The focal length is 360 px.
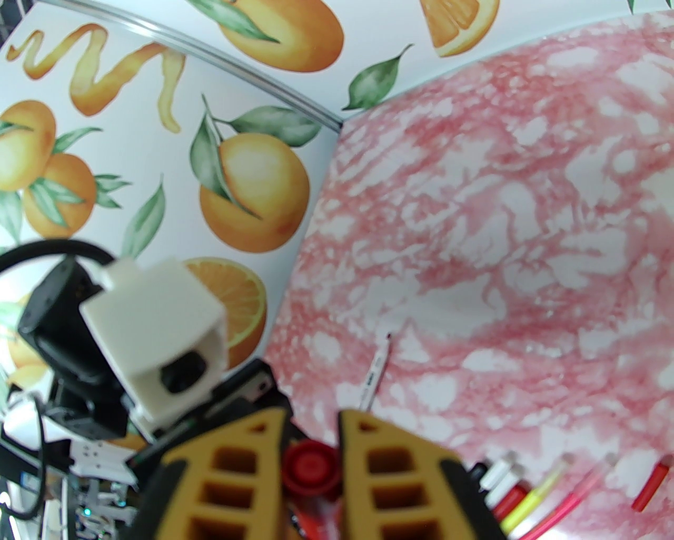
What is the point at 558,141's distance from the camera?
298 mm

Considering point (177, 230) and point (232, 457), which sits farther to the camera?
point (177, 230)

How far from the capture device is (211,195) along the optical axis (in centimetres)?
74.0

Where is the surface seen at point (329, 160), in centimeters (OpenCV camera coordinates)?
(3.2, -24.0, 87.3)

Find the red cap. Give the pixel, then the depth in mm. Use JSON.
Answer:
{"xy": [308, 466], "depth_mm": 66}

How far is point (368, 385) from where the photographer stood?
0.416 m

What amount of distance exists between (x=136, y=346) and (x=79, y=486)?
1.046 metres

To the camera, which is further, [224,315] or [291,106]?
[291,106]

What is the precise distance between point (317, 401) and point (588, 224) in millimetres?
438

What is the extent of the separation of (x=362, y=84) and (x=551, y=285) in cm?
57.8

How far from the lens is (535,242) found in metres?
0.298

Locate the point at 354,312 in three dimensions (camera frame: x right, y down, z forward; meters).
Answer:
(0.055, 0.085, 0.514)

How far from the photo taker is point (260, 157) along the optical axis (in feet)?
2.593

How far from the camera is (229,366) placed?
2.533ft

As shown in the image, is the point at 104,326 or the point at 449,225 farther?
the point at 449,225

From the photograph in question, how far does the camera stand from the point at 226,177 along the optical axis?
2.476ft

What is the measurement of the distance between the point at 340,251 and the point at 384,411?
0.295 meters

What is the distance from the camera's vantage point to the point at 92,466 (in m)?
0.316
